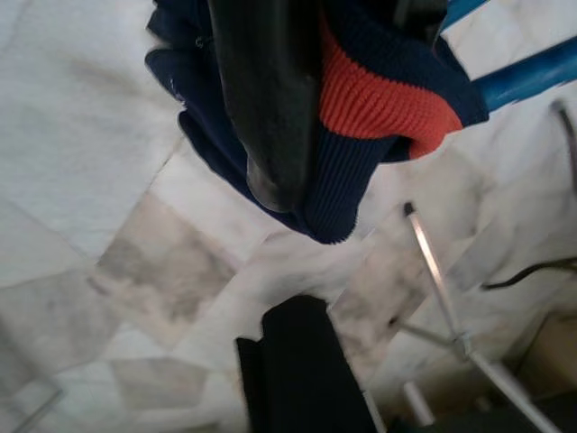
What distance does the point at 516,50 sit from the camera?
843 millimetres

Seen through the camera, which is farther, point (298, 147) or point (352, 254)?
point (352, 254)

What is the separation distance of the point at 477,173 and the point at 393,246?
29.2 centimetres

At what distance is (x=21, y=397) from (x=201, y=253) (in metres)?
0.698

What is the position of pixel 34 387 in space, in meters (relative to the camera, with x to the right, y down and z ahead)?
(-0.716, 0.463, 1.023)

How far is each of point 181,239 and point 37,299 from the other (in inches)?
15.16

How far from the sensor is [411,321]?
1.219 meters

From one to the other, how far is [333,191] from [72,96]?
0.769 m

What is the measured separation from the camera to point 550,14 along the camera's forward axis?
0.824 metres

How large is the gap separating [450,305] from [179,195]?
0.688 metres

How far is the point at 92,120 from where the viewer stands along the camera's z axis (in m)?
0.704

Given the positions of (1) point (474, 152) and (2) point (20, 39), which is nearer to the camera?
(2) point (20, 39)

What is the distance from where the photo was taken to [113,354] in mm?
1022

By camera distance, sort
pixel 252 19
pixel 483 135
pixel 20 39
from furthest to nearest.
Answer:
pixel 483 135
pixel 20 39
pixel 252 19

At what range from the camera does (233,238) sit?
2.951 feet

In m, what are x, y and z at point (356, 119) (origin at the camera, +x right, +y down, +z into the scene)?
(0.012, -0.018, 0.061)

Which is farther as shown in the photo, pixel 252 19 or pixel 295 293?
pixel 295 293

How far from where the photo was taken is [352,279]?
1.051 m

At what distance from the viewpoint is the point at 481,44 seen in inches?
32.44

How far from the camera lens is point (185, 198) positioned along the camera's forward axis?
825 mm

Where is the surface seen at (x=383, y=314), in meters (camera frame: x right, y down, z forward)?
(0.311, 0.292, 1.166)

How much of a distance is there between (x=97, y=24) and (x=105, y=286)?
58.6 centimetres

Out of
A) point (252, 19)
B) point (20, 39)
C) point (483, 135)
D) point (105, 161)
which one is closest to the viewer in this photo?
point (252, 19)
